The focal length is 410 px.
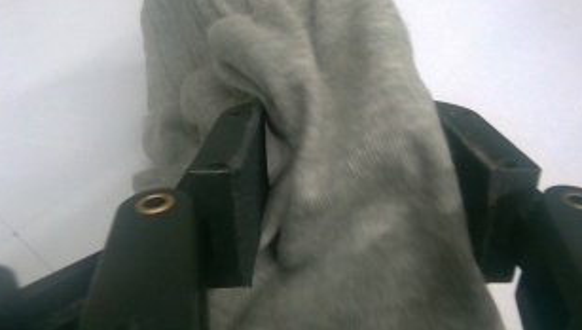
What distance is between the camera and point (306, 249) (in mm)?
78

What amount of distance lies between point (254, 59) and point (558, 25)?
0.306m

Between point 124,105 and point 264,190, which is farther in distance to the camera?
point 124,105

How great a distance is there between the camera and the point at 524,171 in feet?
0.236

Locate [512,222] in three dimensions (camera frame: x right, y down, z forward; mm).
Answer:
(43, 11, 76)

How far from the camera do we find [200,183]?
0.250 feet

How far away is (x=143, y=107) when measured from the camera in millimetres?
215

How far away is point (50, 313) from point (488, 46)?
11.47 inches

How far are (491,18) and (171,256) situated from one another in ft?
0.989

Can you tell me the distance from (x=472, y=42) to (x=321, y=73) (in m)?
0.232

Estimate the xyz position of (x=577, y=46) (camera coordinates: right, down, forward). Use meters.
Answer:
(0.215, -0.089, 0.290)

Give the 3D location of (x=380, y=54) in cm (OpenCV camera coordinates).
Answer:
(1.8, -2.2, 8.0)

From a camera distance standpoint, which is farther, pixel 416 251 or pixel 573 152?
pixel 573 152

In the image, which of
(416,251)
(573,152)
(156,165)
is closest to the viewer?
(416,251)

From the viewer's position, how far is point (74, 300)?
2.72 inches

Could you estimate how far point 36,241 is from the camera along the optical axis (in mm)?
184

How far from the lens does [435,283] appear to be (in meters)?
0.072

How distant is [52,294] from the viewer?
2.70 inches

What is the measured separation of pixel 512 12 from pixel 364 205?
29.0 cm

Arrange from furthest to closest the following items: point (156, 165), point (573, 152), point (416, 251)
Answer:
point (573, 152) → point (156, 165) → point (416, 251)

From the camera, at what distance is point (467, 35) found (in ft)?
0.904

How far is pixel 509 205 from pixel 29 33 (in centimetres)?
23.8
